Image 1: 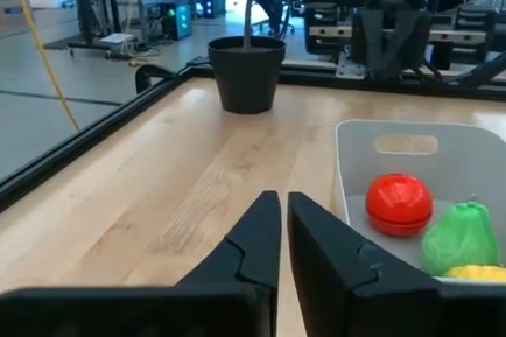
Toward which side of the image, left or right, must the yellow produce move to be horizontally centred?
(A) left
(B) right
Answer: (A) left
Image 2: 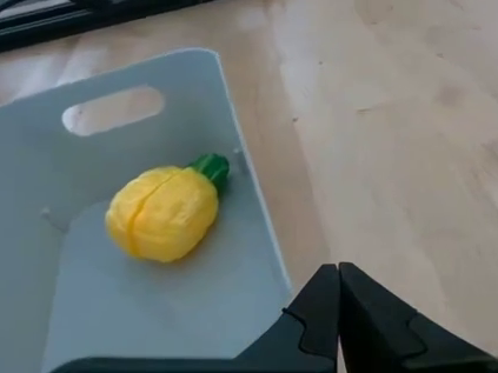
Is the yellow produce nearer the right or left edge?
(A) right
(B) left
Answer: (B) left
